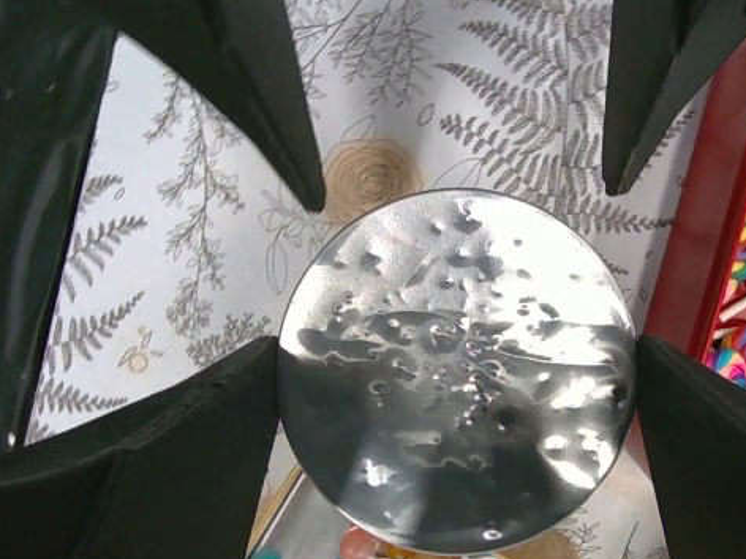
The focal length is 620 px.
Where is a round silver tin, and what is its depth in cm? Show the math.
Pixel: (459, 360)
Edge pixels: (456, 190), (456, 555)
Apparent span = 555 - 190 = 365 px
Physical span ≈ 8.2 cm
Distance = focal length * physical span / apparent span = 620 * 8.2 / 365 = 13.9 cm
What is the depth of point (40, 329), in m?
0.248
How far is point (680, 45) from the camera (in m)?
0.134
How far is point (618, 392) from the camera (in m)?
0.140
